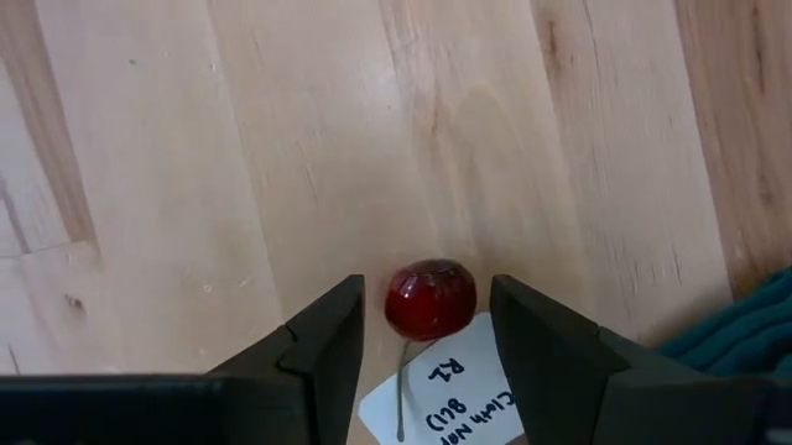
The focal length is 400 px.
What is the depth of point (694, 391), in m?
0.04
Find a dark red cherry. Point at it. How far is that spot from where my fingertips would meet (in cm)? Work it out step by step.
Where the fingertips would meet: at (435, 296), depth ~ 11.0 cm
Dark red cherry: at (430, 297), depth ~ 9.9 cm
Ahead = object depth - fingertip depth = 9.9 - 11.0 = -1.1 cm
Right of the fingertips ~ -0.2 cm
Down from the fingertips ~ -0.2 cm
Straight-line distance = sqrt(ahead**2 + right**2 + down**2) = sqrt((-1.1)**2 + (-0.2)**2 + (-0.2)**2) = 1.1 cm
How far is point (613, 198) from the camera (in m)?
0.12
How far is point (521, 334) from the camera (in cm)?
8.6
